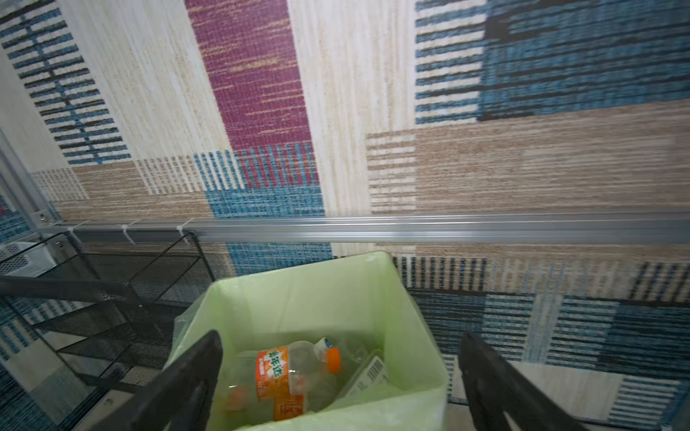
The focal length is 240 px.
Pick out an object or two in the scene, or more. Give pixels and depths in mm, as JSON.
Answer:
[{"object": "aluminium rail", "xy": [410, 227], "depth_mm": 336}, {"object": "barcode label", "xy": [371, 373], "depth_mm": 334}, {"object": "orange-labelled plastic bottle", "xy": [286, 372], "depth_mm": 321}]

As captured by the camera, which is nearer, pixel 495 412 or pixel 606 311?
pixel 495 412

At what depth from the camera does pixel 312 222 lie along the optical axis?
372 mm

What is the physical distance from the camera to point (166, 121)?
0.377 m

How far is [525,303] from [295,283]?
36.9cm

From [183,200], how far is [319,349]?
13.43 inches

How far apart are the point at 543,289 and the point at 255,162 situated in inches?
18.85

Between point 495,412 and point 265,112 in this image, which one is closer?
point 495,412

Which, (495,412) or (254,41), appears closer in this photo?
(495,412)

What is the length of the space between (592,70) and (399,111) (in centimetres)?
19.5

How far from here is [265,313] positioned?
1.347 ft

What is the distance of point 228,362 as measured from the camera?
1.178 feet

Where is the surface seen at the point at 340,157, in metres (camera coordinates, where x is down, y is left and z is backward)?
(-0.074, 0.002, -0.347)

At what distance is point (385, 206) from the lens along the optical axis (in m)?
0.367

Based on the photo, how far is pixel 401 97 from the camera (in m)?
0.297

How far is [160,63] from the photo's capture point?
338 millimetres

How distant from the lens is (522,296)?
0.383m

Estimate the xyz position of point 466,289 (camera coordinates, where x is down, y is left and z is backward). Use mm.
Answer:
(118, -206, -400)
